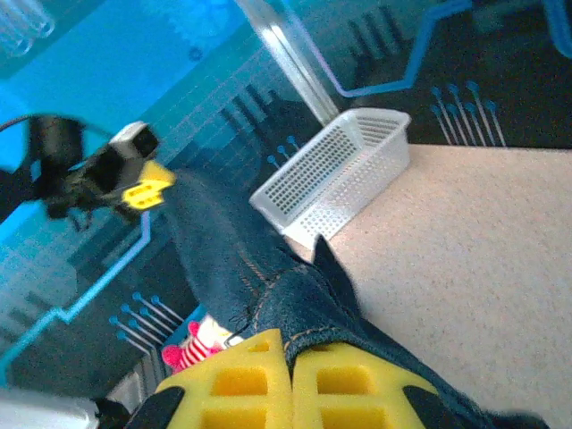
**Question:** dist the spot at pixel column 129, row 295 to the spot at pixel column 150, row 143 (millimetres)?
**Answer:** roughly 449 mm

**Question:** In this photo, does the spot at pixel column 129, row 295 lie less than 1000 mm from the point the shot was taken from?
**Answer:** yes

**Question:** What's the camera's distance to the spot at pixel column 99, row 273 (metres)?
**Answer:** roughly 0.767 m

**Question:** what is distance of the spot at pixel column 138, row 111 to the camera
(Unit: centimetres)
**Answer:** roughly 73.7 cm

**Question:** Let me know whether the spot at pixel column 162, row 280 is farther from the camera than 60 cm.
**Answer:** yes

